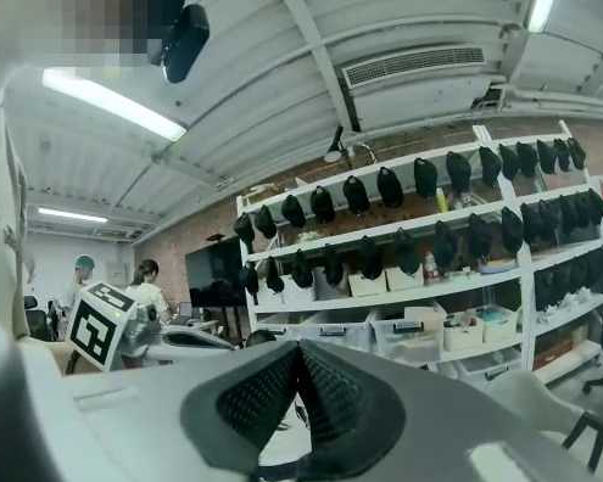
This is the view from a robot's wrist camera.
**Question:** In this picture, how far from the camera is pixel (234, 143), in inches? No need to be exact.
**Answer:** About 81 inches

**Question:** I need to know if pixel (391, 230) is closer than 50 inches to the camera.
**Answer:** Yes

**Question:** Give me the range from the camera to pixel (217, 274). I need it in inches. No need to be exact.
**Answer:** About 76 inches

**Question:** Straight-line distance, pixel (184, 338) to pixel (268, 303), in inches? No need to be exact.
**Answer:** About 49 inches

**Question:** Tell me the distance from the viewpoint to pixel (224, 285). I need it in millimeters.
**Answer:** About 1863 millimeters

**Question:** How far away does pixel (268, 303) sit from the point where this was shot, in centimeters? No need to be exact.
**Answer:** About 139 centimeters

